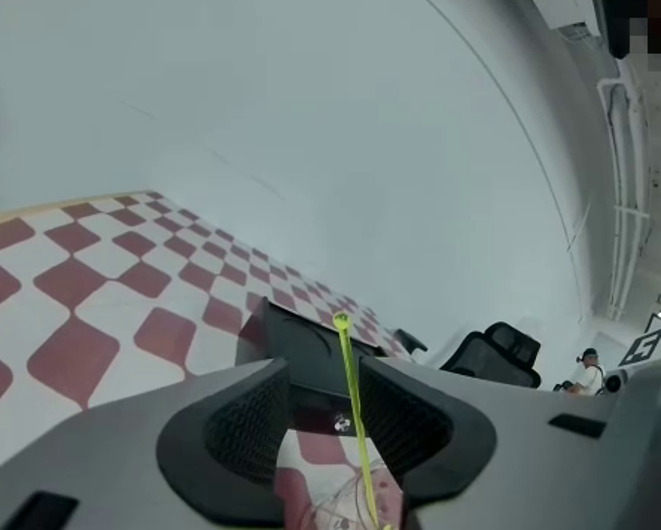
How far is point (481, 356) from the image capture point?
1.193m

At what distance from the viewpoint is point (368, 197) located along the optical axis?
853mm

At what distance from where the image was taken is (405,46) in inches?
26.31

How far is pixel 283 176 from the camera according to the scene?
2.423ft

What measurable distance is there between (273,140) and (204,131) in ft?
0.773

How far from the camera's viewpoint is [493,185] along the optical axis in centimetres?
102.9

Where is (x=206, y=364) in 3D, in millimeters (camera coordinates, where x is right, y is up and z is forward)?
(-149, -123, 243)

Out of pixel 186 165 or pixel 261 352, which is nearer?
pixel 261 352

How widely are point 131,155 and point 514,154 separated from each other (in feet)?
6.013

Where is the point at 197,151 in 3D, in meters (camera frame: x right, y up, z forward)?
(-0.445, 0.375, 0.627)

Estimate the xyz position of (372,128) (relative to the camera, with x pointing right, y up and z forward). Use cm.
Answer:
(16.5, 51.8, 76.3)

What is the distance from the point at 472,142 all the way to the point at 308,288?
1033 mm

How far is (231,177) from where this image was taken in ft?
2.267

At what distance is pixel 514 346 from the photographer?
3.549ft

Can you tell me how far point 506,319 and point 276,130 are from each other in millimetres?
2006

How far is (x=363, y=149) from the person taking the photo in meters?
0.783

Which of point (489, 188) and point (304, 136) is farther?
point (489, 188)

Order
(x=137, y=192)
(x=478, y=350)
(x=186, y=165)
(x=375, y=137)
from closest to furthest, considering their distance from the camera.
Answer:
(x=137, y=192) → (x=186, y=165) → (x=375, y=137) → (x=478, y=350)

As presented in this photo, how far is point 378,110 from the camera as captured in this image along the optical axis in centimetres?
74.4

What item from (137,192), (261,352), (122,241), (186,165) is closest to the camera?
(261,352)

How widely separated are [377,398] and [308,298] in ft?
1.971

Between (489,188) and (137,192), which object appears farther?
(489,188)

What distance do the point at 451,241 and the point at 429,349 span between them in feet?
2.217
